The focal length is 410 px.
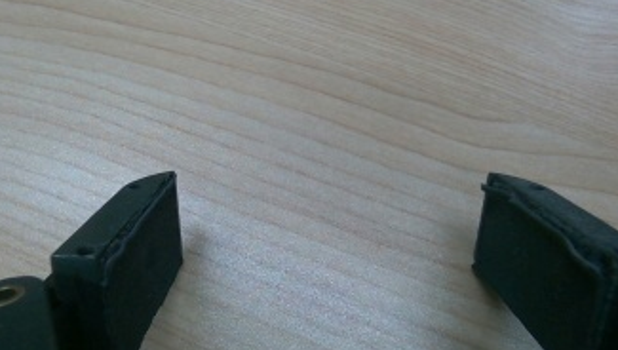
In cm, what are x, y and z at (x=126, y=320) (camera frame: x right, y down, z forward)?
(-2.9, 2.3, 6.4)

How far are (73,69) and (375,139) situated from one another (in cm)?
9.9

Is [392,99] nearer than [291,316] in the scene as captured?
No

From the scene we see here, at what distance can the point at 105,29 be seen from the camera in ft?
0.458

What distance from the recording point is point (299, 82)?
0.131 meters

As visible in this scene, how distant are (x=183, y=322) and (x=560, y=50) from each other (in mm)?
144

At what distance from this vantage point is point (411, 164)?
11.8 cm

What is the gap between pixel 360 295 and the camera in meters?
0.101

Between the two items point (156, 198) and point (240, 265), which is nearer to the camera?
point (156, 198)

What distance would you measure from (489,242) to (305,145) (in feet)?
0.182

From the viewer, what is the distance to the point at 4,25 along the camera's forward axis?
13.9 centimetres

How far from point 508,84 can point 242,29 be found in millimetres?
89

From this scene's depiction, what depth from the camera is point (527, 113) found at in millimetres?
127

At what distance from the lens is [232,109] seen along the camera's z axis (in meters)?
0.125

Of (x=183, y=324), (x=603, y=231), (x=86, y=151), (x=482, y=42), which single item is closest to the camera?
(x=603, y=231)

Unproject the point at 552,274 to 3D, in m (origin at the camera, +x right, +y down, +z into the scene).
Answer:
(0.040, 0.017, 0.070)

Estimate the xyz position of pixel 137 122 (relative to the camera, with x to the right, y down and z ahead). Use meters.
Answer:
(-0.051, -0.016, 0.122)

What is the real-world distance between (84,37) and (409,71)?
110 mm

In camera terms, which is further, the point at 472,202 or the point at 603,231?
the point at 472,202

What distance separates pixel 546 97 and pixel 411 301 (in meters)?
0.079

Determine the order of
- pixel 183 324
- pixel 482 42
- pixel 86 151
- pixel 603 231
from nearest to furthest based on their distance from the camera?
pixel 603 231 → pixel 183 324 → pixel 86 151 → pixel 482 42

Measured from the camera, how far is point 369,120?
0.409 ft

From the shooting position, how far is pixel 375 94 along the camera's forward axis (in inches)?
5.09
